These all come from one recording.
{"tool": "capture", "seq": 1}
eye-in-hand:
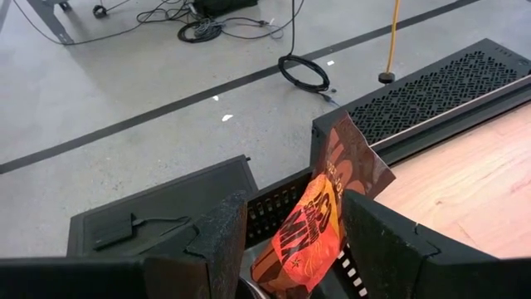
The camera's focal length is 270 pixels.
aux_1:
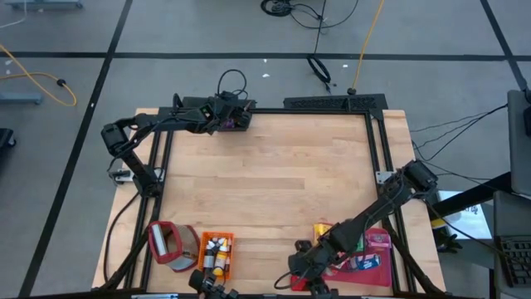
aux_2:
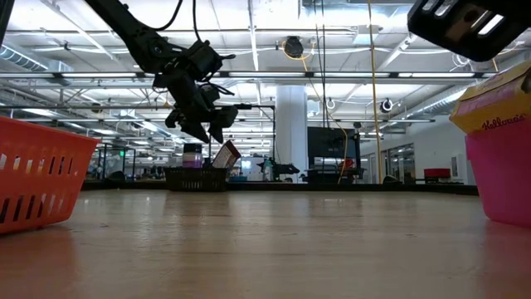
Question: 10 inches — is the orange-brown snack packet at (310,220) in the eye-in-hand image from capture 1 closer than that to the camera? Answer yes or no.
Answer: yes

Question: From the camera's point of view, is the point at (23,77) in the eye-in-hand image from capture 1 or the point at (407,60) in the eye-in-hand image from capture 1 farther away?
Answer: the point at (23,77) in the eye-in-hand image from capture 1

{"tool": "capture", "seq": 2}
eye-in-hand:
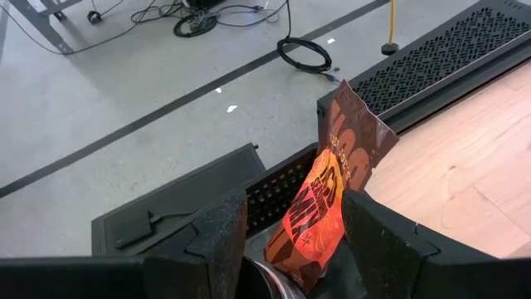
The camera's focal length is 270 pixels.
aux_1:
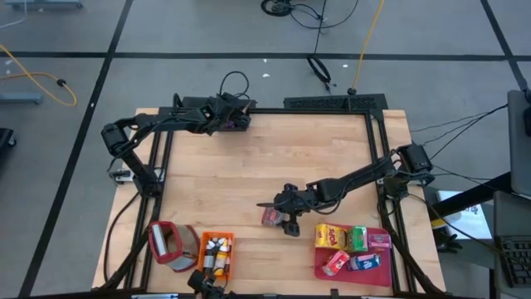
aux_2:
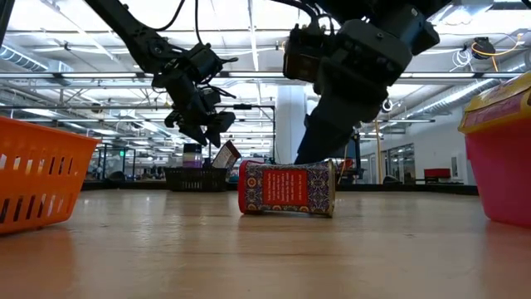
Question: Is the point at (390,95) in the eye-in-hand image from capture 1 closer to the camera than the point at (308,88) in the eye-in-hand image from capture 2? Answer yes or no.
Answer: yes

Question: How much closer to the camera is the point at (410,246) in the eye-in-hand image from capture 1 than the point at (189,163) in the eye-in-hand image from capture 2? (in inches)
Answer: 48.3 inches

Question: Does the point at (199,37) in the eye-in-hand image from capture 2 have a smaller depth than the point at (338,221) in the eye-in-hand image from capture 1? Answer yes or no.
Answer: no

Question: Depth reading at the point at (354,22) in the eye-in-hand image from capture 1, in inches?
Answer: 71.7 inches

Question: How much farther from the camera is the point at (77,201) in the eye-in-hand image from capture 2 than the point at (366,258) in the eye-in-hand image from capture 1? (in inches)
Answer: 47.5 inches

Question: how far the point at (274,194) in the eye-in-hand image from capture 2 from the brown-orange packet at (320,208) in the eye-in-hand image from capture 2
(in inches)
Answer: 1.9 inches

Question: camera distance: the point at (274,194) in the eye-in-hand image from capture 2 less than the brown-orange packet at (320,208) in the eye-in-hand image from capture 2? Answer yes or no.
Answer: no

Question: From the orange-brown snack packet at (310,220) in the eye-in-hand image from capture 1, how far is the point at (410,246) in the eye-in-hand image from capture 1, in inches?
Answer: 4.2 inches

